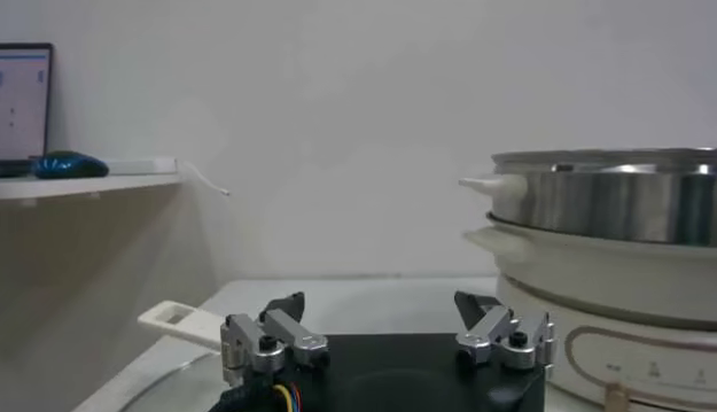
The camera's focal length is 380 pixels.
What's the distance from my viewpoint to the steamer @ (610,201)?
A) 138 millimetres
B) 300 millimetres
B)
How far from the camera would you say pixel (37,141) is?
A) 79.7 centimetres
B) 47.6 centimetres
A)
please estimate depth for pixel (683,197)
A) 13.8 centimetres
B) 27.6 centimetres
B)
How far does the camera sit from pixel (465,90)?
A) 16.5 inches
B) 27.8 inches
B)
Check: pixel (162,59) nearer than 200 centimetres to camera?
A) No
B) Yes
B)
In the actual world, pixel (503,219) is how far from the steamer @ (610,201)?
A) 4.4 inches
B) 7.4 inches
A)
